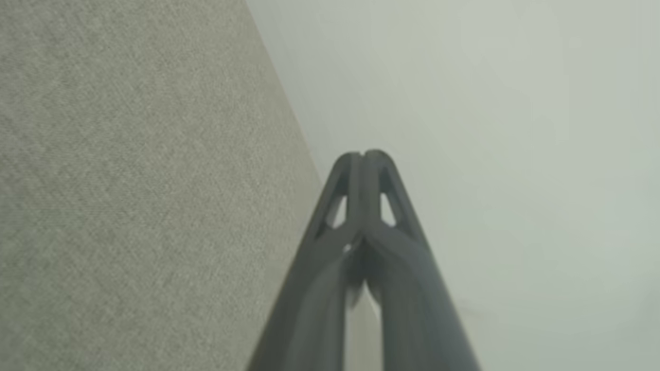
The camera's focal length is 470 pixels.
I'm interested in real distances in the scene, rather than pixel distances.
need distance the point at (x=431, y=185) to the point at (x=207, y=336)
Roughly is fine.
20 inches
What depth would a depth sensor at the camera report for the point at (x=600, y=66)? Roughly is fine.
22 inches
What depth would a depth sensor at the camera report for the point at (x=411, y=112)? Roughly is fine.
25 inches
